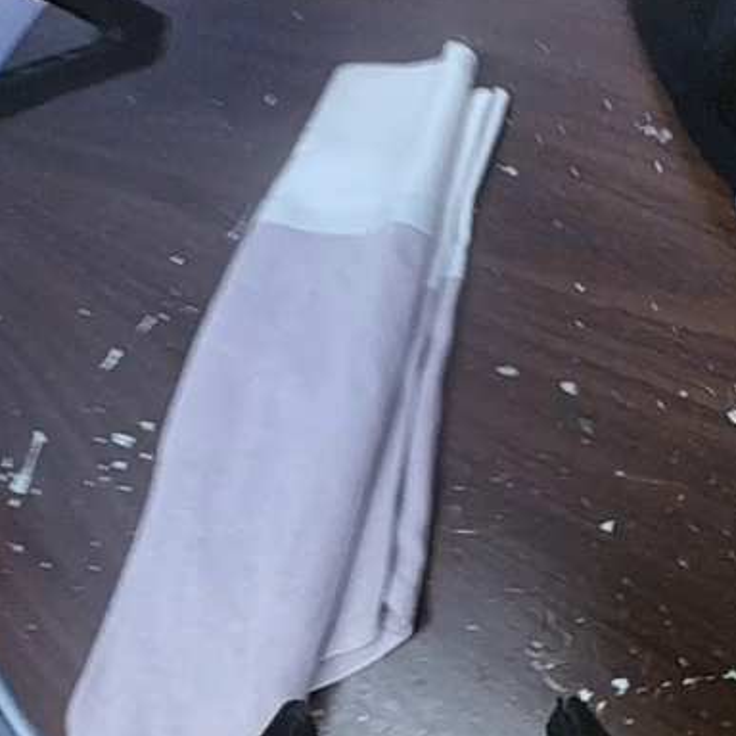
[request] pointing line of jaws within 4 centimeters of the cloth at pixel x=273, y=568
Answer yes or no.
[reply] No
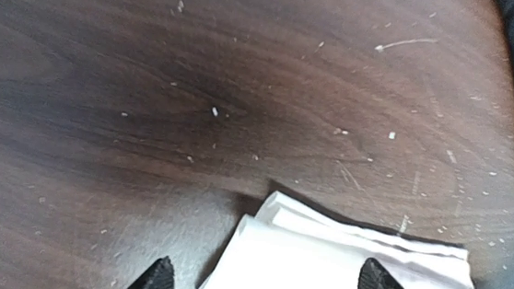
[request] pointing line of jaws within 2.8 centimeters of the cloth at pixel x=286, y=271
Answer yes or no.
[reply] No
